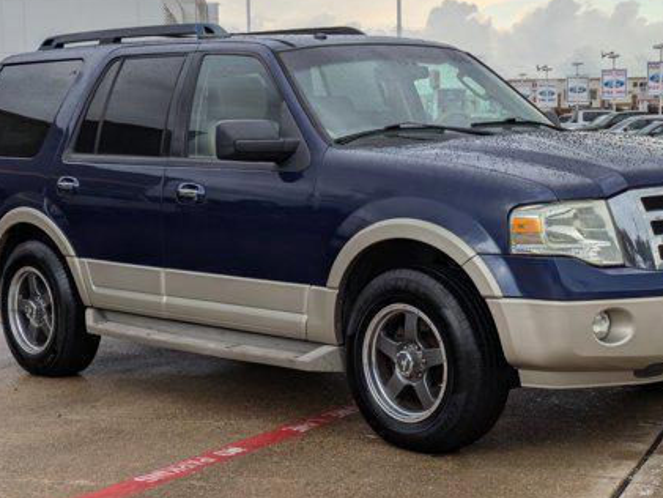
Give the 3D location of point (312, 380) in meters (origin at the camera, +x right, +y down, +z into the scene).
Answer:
(-0.11, 0.76, 7.51)

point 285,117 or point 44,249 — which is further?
point 44,249

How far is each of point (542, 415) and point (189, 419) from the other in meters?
1.77

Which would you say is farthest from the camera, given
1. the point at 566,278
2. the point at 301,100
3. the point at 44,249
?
the point at 44,249

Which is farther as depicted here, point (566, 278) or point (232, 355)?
point (232, 355)

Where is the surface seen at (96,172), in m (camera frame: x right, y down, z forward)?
(-1.30, -0.42, 7.26)

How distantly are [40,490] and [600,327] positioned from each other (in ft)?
7.91

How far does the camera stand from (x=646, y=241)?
539cm

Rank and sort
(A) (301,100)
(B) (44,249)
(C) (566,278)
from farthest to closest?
1. (B) (44,249)
2. (A) (301,100)
3. (C) (566,278)

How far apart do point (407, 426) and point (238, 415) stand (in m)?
1.27

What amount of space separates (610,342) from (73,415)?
9.61 ft

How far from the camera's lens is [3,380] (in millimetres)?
7756

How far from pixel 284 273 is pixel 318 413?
85 cm

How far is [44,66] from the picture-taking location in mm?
8027

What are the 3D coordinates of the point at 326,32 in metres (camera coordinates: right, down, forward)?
(-0.03, -1.20, 7.26)

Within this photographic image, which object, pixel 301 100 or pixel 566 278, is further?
pixel 301 100

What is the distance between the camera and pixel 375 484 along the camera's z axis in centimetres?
535

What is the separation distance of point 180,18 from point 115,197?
71.4 metres

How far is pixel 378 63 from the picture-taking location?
22.2 ft

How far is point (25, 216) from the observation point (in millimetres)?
7706

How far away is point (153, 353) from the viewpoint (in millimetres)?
8507

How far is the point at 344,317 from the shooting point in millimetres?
6080

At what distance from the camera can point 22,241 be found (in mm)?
7969
